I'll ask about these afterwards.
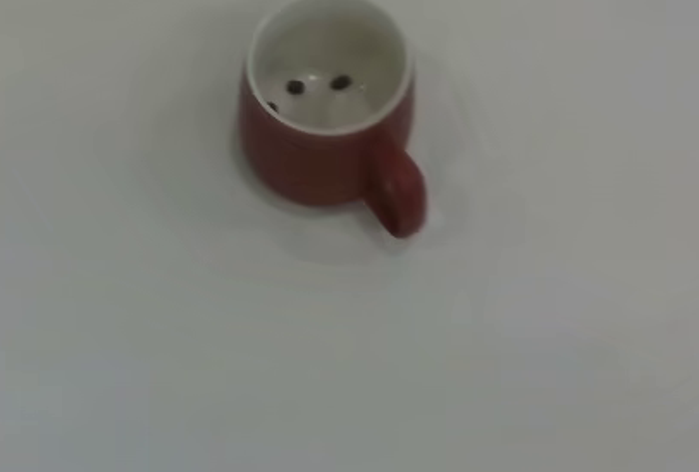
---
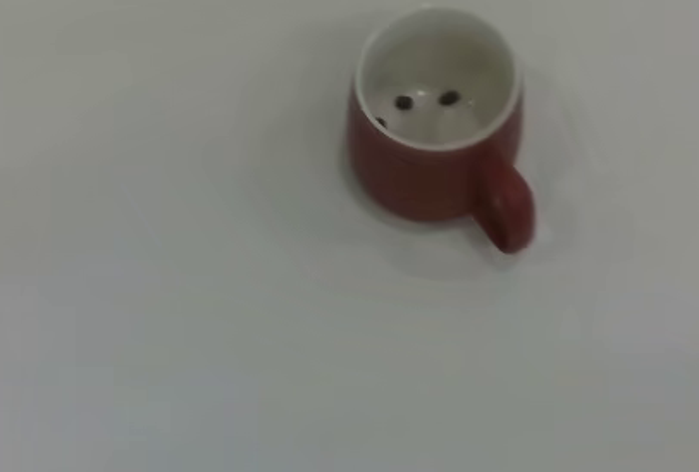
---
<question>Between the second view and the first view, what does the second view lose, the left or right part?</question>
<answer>Right.</answer>
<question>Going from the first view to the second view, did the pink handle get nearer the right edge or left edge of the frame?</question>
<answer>Right edge.</answer>
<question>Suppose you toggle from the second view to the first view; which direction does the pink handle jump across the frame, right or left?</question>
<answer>Left.</answer>
